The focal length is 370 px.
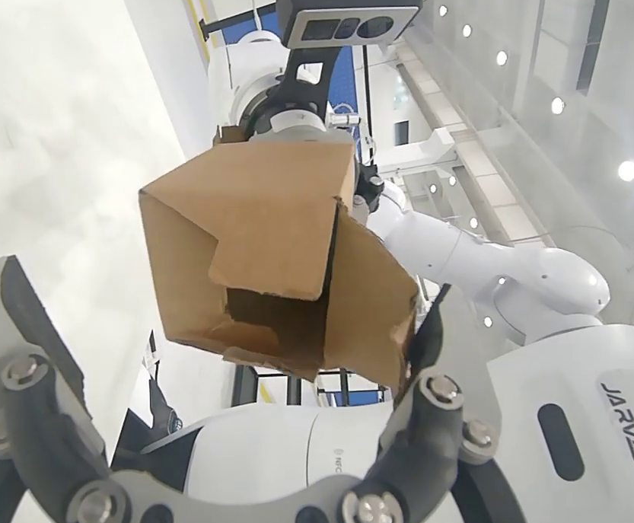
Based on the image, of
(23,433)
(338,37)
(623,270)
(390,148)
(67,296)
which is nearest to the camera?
(23,433)

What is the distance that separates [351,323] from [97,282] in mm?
344

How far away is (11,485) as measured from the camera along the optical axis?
5.8cm

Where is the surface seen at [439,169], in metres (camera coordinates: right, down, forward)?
(2.007, -1.531, 6.587)

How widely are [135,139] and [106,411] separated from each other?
358 mm

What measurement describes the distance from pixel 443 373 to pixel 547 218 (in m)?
6.175

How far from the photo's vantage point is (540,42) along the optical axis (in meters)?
4.947

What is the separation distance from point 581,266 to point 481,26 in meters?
6.642

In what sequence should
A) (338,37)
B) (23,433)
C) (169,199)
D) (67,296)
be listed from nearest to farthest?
(23,433) < (169,199) < (338,37) < (67,296)

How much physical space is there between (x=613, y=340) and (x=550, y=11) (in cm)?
575.8

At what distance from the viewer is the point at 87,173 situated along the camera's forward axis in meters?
0.363

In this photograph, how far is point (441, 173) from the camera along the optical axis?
21.472 feet

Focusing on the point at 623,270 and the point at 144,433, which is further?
the point at 623,270

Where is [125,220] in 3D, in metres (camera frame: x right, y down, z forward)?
(-0.244, -0.054, 0.431)

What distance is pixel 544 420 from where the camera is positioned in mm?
384

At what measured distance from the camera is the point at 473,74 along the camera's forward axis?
630.0 cm

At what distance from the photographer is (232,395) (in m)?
2.353

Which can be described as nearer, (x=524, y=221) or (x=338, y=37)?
(x=338, y=37)

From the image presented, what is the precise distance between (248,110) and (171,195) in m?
0.176

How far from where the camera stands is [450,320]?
111mm

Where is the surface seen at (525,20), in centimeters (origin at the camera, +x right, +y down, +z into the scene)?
(263.4, -304.4, 504.6)

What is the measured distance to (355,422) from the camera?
1.614 feet

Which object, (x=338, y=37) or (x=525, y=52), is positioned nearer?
(x=338, y=37)
